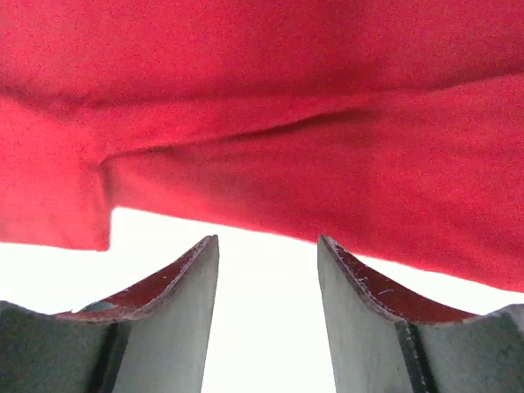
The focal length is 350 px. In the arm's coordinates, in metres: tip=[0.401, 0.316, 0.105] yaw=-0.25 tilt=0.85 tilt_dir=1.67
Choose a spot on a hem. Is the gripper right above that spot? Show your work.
Hem: pixel (248, 219)
Spot straight below the gripper: (316, 218)
Error right in the image ≈ -0.049 m
Error up in the image ≈ -0.003 m
Image right, in the arm's axes = (cos(yaw), sin(yaw)) = (cos(-0.25), sin(-0.25)) = (0.969, -0.247)
Image up, in the arm's axes = (-sin(yaw), cos(yaw)) = (0.247, 0.969)
Move = error right × image right + error up × image up = -0.049 × (0.969, -0.247) + (-0.003) × (0.247, 0.969) = (-0.048, 0.009) m
Goal = tip + move = (0.401, 0.316) + (-0.048, 0.009) = (0.353, 0.325) m
Distance to move = √((-0.048)² + 0.009²) = 0.049 m
Lined up (within 0.02 m)? 0.049 ≥ 0.02, so no
